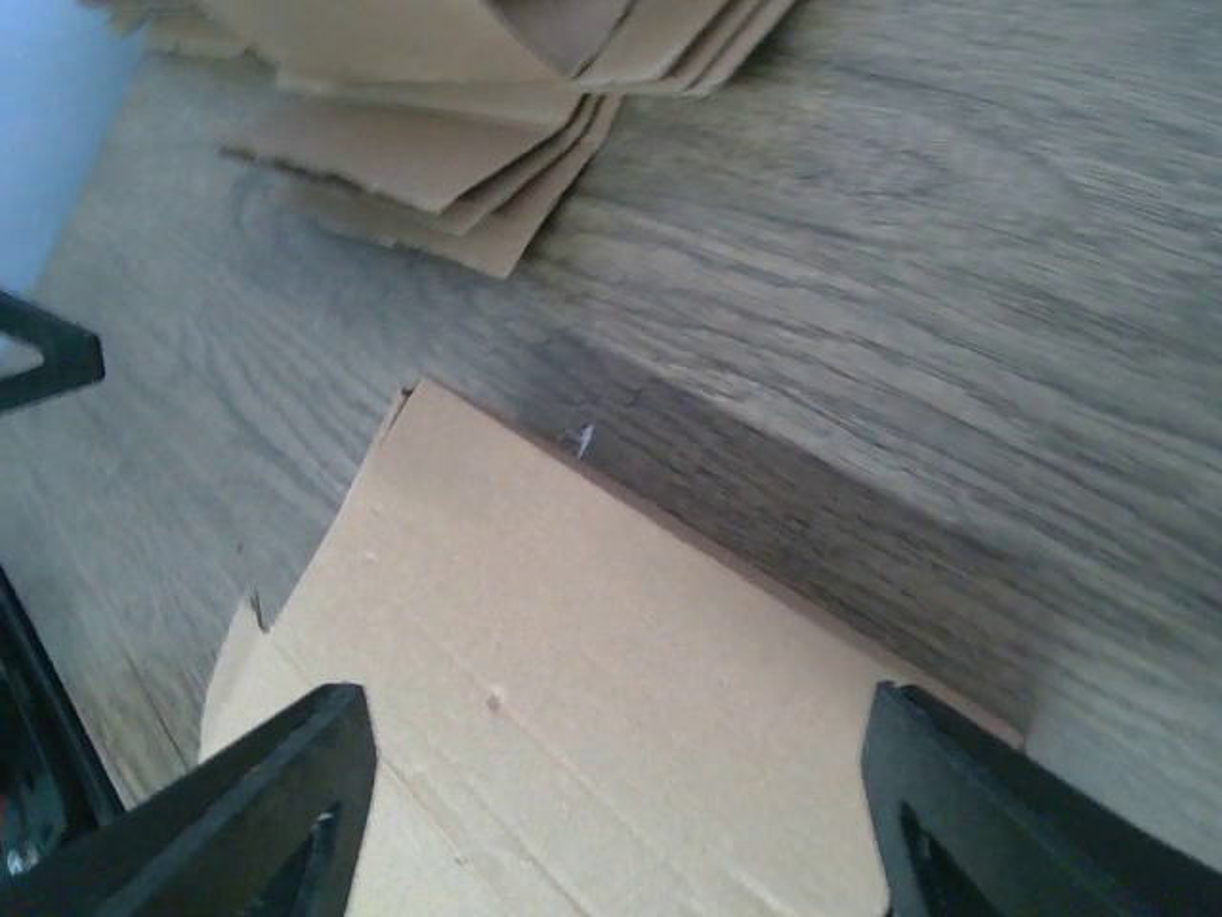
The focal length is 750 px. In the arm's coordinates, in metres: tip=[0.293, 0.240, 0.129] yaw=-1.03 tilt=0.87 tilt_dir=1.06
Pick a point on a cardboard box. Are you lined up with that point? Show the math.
Cardboard box: pixel (621, 725)
Where the gripper would land, going straight down: (779, 710)
Gap right in the picture ≈ -0.035 m
Gap up in the picture ≈ -0.004 m
Picture right, in the arm's axes = (cos(yaw), sin(yaw)) = (cos(-1.03), sin(-1.03)) = (0.515, -0.857)
Picture up, in the arm's axes = (-sin(yaw), cos(yaw)) = (0.857, 0.515)
Move = gap right · picture right + gap up · picture up = -0.035 · (0.515, -0.857) + (-0.004) · (0.857, 0.515) = (-0.021, 0.028) m
New position = tip + move = (0.293, 0.240) + (-0.021, 0.028) = (0.272, 0.268) m
Distance to move = √((-0.021)² + 0.028²) = 0.035 m
Lined up (within 0.02 m)? 0.035 ≥ 0.02, so no
